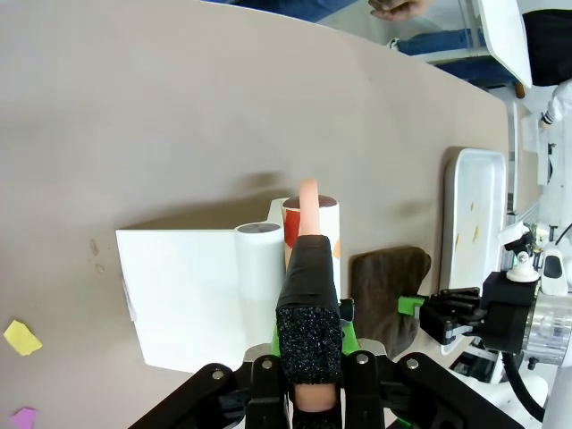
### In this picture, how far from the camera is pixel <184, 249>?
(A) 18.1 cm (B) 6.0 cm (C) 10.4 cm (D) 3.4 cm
A

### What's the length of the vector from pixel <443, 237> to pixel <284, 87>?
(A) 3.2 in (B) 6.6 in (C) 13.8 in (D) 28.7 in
C

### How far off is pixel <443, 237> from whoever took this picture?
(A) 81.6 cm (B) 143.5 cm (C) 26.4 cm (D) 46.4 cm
D

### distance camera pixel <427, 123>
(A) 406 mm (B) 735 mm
A

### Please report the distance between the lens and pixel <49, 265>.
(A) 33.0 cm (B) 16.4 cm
B

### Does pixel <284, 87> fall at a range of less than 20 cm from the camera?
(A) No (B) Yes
A

